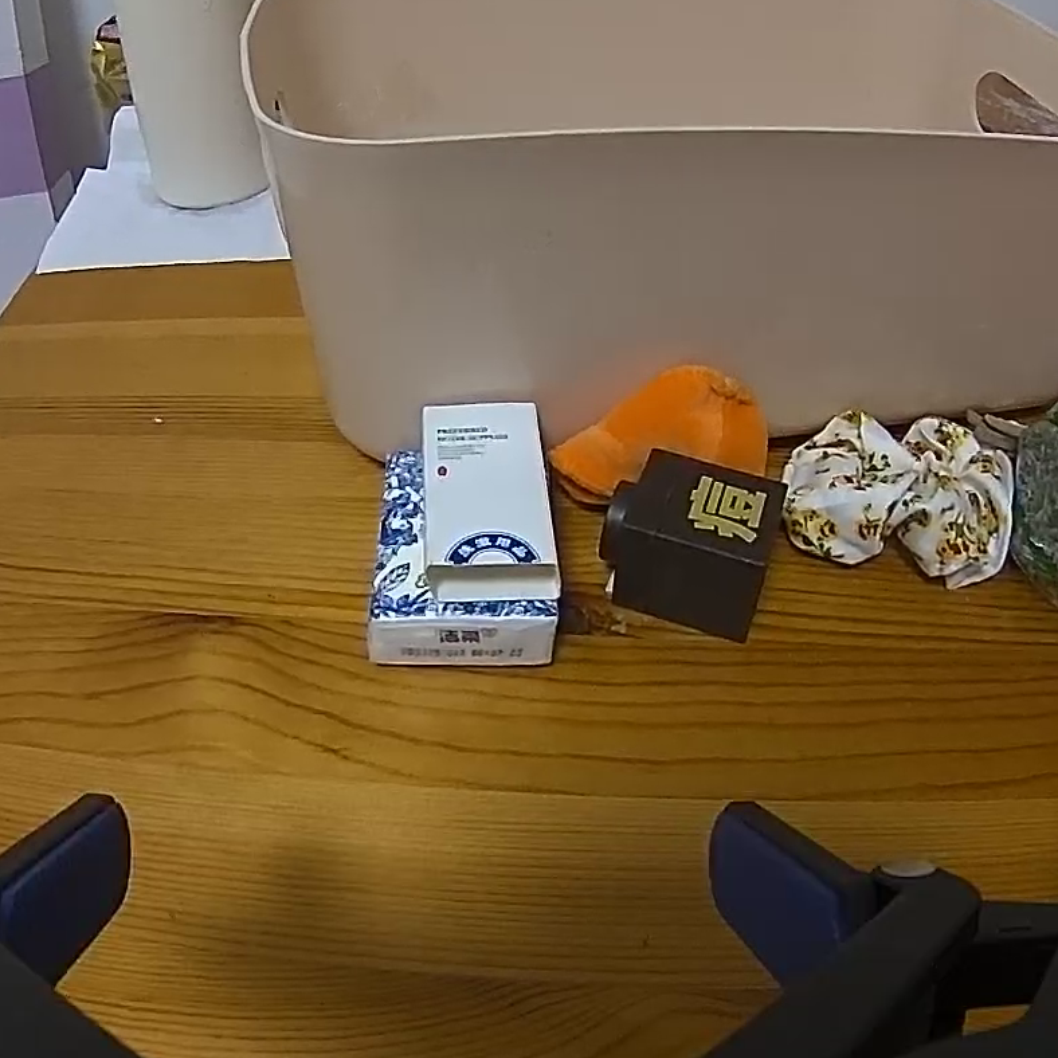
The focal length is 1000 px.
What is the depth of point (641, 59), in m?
0.384
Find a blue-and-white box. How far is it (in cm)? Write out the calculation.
Pixel: (485, 449)
Endpoints: (463, 406), (463, 663)
Size in the image = 663 - 406 = 257 px
Real size: about 7.0 cm
Depth = focal length * real size / size in the image = 1000 * 7.0 / 257 = 27.2 cm
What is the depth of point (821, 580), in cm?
27.4
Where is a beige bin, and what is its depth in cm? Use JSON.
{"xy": [559, 171], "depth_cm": 21.8}
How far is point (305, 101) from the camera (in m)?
0.362
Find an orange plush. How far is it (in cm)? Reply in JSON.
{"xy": [701, 412], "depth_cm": 26.4}
